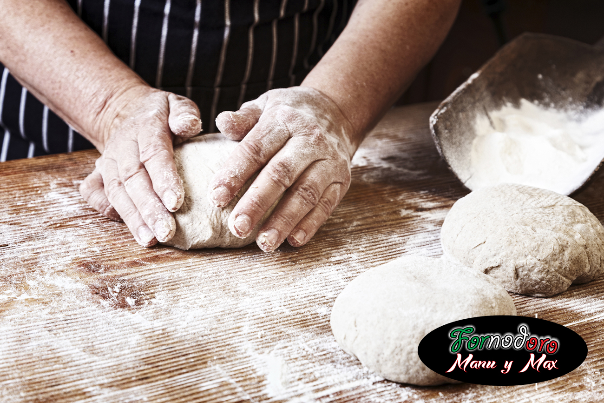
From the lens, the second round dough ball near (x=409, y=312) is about 24.4 inches away.
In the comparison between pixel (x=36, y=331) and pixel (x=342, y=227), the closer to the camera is pixel (x=36, y=331).
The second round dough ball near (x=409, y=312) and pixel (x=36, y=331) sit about 13.3 inches from each other.
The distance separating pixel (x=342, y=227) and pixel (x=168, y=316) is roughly 9.4 inches.
